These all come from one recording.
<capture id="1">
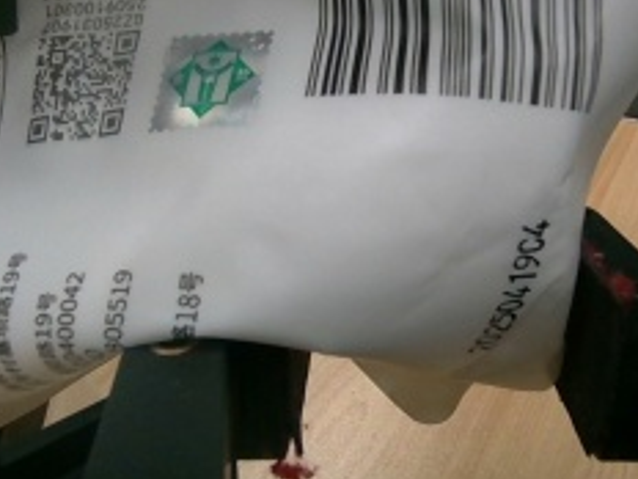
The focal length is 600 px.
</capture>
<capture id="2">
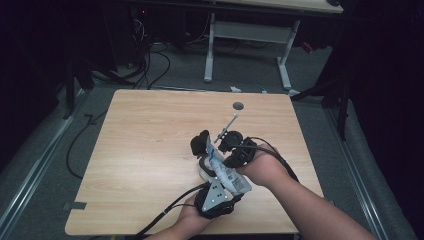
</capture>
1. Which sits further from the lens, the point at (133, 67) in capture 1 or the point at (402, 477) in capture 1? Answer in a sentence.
The point at (402, 477) in capture 1, it's more distant.
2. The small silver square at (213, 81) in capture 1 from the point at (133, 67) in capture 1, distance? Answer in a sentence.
That's roughly 1.0 cm.
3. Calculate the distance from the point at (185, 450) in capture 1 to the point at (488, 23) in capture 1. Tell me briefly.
Around 5.2 cm, point to point.
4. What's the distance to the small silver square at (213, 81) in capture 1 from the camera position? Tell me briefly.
About 6.9 cm.
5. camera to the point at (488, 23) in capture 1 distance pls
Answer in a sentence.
I'd estimate 6.2 cm.
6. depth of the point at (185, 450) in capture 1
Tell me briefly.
Depth: 5.4 cm.
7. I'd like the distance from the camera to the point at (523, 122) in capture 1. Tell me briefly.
Depth: 6.2 cm.
